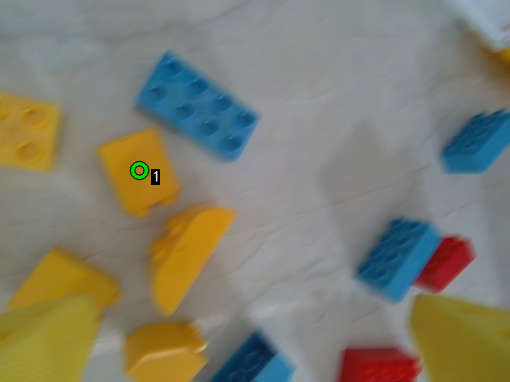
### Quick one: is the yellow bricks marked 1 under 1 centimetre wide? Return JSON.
{"answer": false}

